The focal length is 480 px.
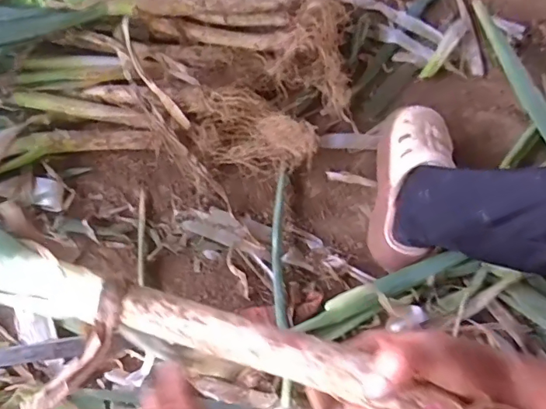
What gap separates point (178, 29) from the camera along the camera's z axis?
0.784m

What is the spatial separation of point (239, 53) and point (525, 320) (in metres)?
0.594

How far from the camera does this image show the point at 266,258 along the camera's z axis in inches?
28.62

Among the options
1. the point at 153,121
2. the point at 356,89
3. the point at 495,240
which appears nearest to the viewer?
the point at 495,240

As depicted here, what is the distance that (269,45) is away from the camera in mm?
807

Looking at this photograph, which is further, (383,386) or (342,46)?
(342,46)

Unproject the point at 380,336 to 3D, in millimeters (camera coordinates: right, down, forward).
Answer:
(71, 92, 331)

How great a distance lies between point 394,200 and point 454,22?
16.19 inches

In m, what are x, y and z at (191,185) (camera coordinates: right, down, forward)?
(-0.135, -0.028, 0.766)

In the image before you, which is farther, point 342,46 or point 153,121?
point 342,46

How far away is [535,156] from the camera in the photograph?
865mm

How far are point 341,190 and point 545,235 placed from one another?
1.180 feet

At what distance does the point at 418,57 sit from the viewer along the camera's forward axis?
926mm

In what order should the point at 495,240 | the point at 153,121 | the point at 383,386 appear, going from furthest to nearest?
the point at 153,121, the point at 495,240, the point at 383,386

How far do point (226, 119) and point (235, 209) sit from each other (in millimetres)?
144

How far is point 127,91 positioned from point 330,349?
597 millimetres

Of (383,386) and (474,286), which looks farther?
(474,286)

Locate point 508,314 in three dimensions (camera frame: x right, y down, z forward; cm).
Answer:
(33.7, 16.7, 73.9)

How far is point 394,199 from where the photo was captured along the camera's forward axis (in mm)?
754

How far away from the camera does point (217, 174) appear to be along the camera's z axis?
78.9 centimetres

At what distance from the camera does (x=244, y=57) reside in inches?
31.79

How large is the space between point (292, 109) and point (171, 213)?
26.6cm

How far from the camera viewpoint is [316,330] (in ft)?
2.264
